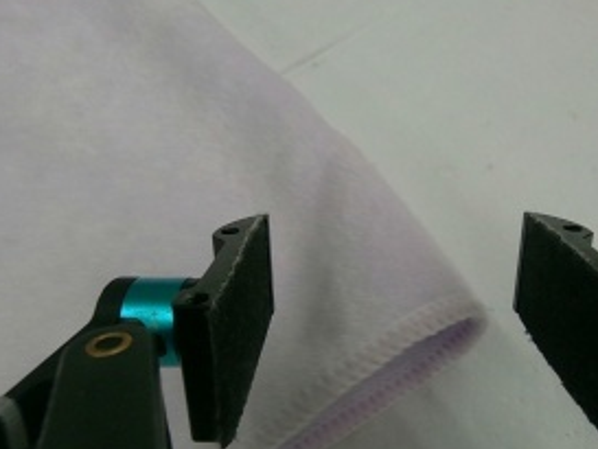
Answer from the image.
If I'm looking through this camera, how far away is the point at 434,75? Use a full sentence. Along the camera's viewing axis, the point at 434,75 is 17.5 cm out.
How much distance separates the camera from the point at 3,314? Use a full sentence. The point at 3,314 appears at a camera distance of 14.8 cm.
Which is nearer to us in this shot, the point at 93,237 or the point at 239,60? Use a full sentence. Checking the point at 93,237 against the point at 239,60, the one with less depth is the point at 93,237.
